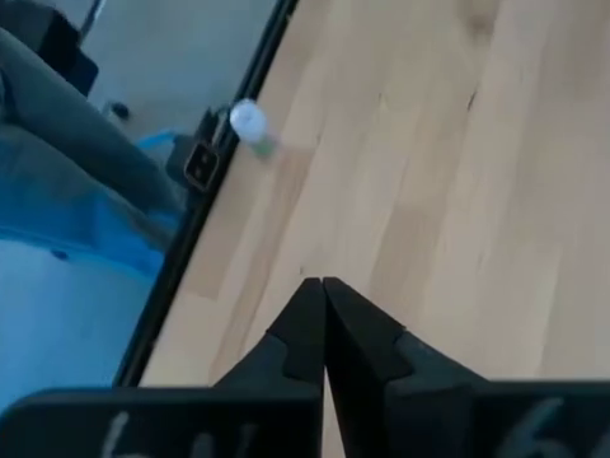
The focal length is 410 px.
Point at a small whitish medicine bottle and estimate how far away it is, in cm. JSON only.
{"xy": [248, 120], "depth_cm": 41.1}
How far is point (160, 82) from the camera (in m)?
1.792
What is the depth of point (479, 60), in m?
0.412
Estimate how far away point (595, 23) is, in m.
0.385
